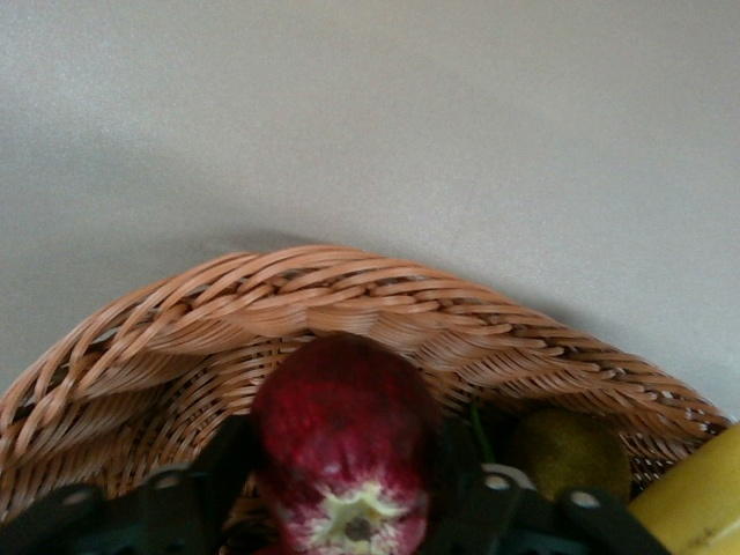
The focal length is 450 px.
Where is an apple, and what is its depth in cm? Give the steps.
Position in the image: (343, 437)
Opposite edges: (259, 444), (430, 444)
Apparent size = 430 - 259 = 171 px
Actual size ≈ 5.4 cm
Depth = focal length × actual size / apparent size = 450 × 5.4 / 171 = 14.2 cm
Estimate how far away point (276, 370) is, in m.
0.16
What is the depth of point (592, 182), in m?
0.22
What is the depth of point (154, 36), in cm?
17.6
